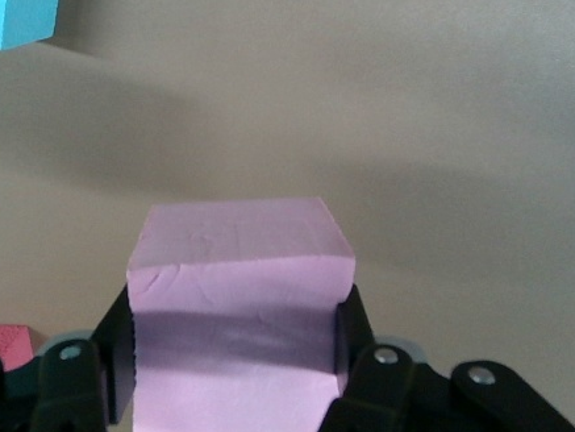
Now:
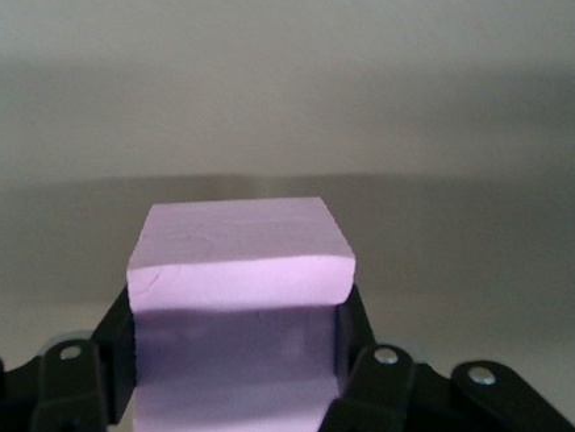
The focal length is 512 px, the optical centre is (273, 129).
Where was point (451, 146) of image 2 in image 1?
out of view
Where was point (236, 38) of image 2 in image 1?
[550, 272]
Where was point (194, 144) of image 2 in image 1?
[492, 325]
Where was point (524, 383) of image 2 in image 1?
on the gripper
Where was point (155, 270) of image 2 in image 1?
moved
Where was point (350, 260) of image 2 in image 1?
moved
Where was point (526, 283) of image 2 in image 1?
out of view
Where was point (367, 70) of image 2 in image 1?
out of view
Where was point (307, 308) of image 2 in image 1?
moved
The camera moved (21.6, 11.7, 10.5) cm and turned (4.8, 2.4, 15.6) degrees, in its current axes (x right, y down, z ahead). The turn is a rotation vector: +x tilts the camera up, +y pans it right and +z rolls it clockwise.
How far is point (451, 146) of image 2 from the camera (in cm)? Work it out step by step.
Match in image 1: out of view, so can't triangulate
Depth ≈ 26.5 cm
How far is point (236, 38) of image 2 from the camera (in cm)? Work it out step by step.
Match in image 1: (550, 272)
Lens distortion: small
Without the rotation = (550, 272) rotated by (-4.8, -2.4, -15.6) degrees = (562, 237)
Shift in x = 562 − 236 = 326 px
Pixels from centre = 562 − 273 = 289 px
Depth = (focal length × move right − pixels from centre × move ahead) ÷ shift = (512 × 21.6 − 289 × 10.5) ÷ 326 = (11059.2 − 3034.5) ÷ 326 = 8024.7 ÷ 326 = 24.6 cm
